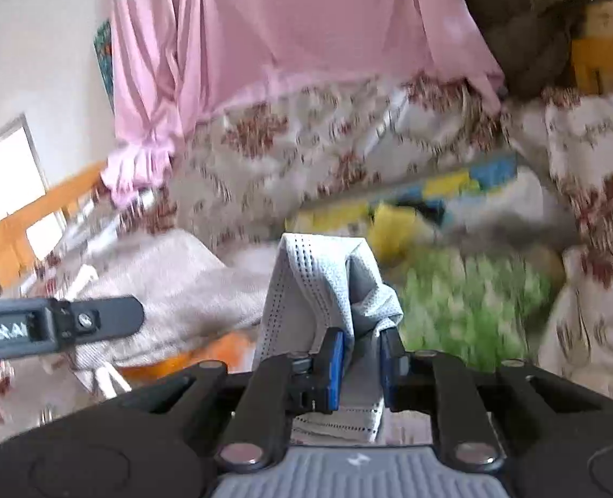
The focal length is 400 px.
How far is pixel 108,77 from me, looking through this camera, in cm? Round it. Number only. 122
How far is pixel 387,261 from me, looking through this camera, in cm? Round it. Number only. 34
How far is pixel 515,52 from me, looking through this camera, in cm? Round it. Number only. 65
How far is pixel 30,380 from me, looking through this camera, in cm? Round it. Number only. 35
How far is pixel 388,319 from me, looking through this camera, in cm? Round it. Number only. 14
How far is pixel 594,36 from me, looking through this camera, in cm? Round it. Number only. 50
